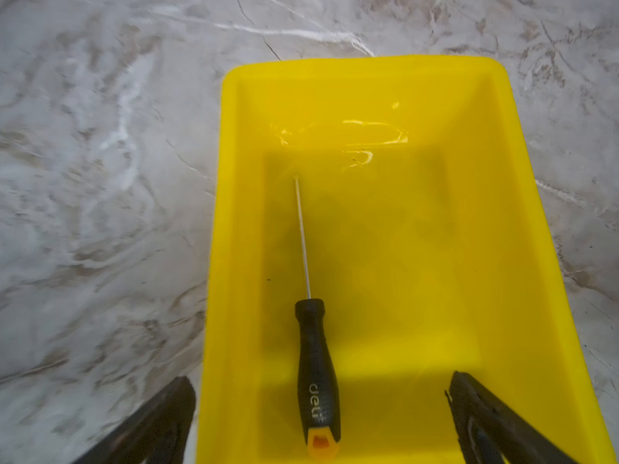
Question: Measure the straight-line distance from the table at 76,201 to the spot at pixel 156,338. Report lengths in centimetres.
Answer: About 13.4 centimetres apart.

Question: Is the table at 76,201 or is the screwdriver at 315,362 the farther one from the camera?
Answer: My answer is the table.

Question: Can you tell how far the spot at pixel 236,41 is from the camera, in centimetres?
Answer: 27.4 centimetres from the camera.

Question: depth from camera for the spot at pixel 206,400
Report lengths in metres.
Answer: The spot at pixel 206,400 sits about 0.124 metres away.

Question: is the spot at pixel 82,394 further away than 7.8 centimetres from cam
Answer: yes

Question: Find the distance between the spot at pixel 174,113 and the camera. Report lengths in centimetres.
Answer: Approximately 25.3 centimetres.

